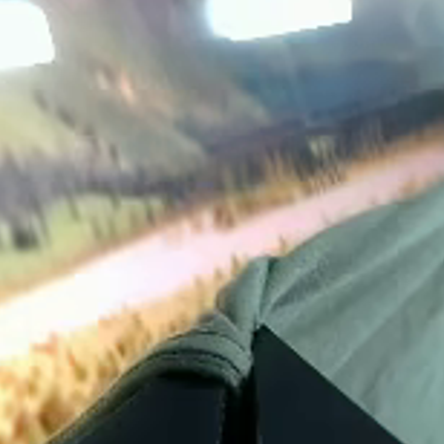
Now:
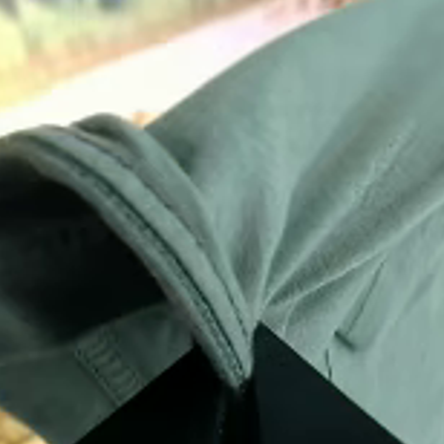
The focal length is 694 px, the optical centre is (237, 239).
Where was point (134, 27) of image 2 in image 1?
[44, 263]
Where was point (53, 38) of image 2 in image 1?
out of view
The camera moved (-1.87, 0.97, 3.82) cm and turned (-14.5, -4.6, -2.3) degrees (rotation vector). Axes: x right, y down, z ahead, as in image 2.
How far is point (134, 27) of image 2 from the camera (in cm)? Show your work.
Same point in image 1: (44, 263)
Lens distortion: small
With the camera's turn undone = (44, 263) rotated by (14.5, 4.6, 2.3) degrees = (102, 79)
Disparity in y = 79 - 27 = 52 px
Pixels from centre = 79 - 239 = -160 px
Depth = (focal length · move down - pixels from centre · move ahead) / disparity = (694 · 0.97 - (-160) · 3.82) / 52 = (673.18 - (-611.2)) / 52 = 1284.38 / 52 = 24.7 cm
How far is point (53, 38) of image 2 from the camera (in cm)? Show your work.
Same point in image 1: out of view, so can't triangulate
Depth by eye ≈ 22.9 cm
